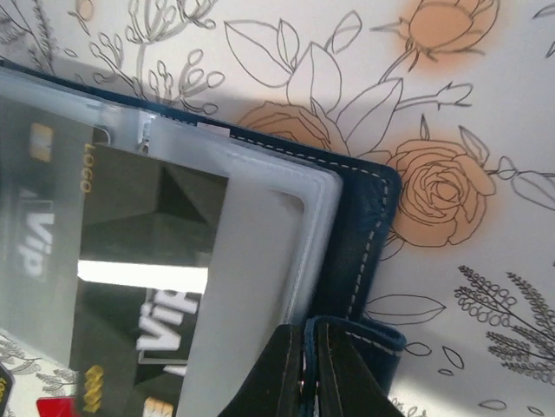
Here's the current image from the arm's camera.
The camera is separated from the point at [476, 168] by 81 millimeters.
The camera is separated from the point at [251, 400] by 58 millimeters.
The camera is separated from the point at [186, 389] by 107 millimeters.
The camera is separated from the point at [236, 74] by 107 millimeters.
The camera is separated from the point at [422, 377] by 93 millimeters.
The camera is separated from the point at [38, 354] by 141 millimeters.
